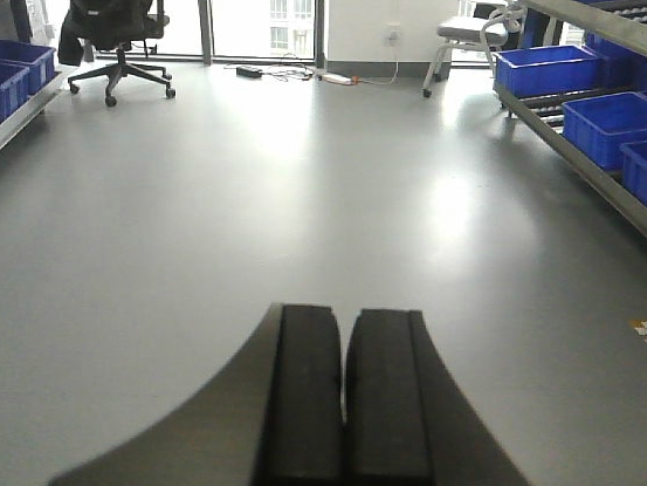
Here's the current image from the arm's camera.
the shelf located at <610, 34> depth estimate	6.8 ft
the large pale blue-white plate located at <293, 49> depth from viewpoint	Can't see any large pale blue-white plate
